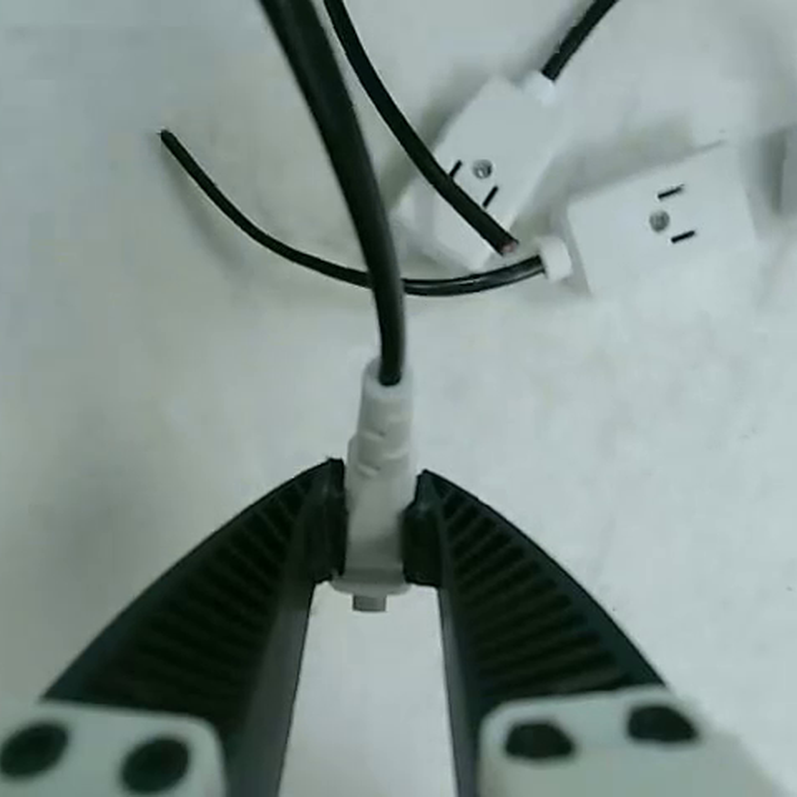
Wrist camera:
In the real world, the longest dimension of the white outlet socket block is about 5 centimeters.
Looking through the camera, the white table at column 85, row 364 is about 24 centimeters away.
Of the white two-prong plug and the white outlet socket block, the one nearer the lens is the white two-prong plug.
